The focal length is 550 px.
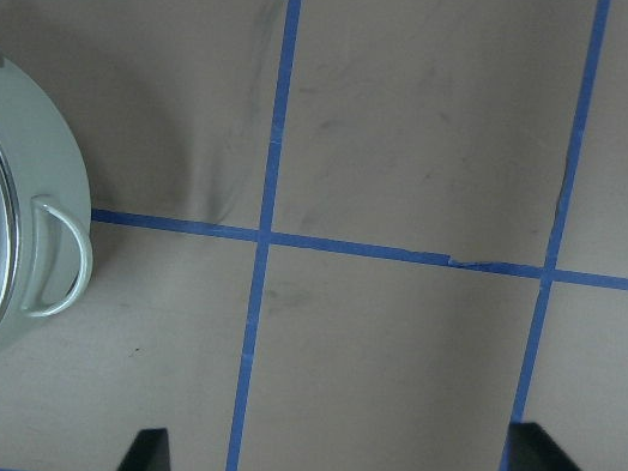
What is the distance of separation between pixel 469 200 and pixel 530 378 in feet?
0.538

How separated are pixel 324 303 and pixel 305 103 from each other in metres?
0.164

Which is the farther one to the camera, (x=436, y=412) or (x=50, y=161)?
(x=436, y=412)

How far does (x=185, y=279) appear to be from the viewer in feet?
1.487

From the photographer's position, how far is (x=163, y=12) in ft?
1.370

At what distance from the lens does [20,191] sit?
0.311 metres

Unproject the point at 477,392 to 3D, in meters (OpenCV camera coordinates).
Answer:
(0.140, 0.135, 0.481)

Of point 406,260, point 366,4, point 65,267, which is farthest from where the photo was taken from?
point 406,260

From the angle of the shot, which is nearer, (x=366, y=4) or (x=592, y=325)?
(x=366, y=4)

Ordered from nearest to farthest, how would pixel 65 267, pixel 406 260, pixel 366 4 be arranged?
pixel 65 267, pixel 366 4, pixel 406 260

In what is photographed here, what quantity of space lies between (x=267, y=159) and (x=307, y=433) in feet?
0.777

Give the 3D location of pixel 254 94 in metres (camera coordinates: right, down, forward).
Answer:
(-0.046, -0.111, 0.431)

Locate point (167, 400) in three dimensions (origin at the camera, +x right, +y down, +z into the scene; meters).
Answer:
(-0.125, 0.141, 0.471)

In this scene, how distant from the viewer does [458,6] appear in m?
0.426

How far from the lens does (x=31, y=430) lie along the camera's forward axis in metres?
0.471

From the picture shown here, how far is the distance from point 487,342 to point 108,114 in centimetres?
36.1

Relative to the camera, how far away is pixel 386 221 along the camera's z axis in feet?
1.483

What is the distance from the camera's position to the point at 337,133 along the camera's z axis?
43.8 cm

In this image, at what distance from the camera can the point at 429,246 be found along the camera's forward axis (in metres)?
0.457

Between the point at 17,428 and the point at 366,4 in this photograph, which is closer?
the point at 366,4

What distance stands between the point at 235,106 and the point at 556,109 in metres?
0.254

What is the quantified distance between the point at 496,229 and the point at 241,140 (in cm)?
21.9

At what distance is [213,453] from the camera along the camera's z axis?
18.93 inches
